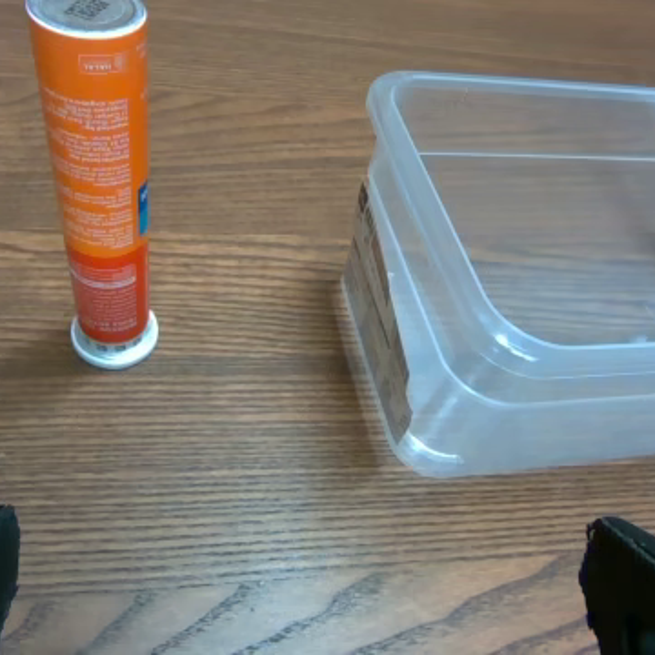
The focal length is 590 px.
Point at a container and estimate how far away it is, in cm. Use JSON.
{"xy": [554, 353], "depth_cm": 15.6}
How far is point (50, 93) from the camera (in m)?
0.145
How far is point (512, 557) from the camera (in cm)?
21.9
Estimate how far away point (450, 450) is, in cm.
21.7
